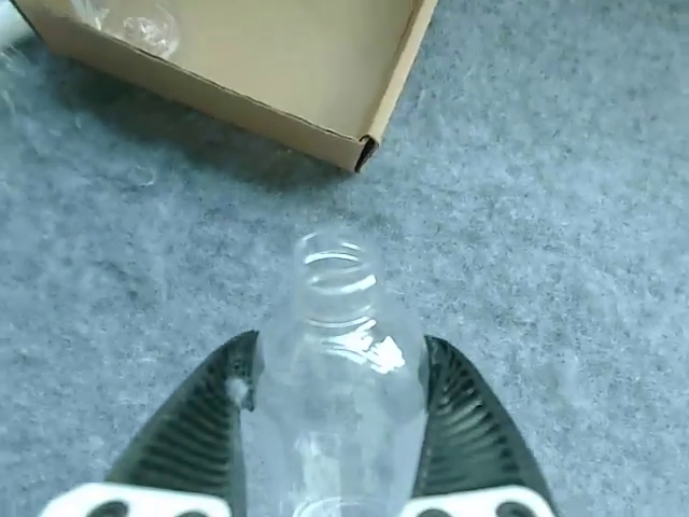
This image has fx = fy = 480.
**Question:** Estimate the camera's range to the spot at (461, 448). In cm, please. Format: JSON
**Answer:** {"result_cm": 8.8}

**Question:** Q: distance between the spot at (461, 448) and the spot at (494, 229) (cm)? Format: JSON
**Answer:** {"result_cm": 15.9}

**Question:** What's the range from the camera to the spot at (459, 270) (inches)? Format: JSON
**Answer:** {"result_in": 8.9}

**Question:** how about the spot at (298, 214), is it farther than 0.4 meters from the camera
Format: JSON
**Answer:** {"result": false}

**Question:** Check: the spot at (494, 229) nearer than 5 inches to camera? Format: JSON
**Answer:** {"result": false}

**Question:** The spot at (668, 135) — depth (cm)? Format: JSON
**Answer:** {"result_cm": 25.6}

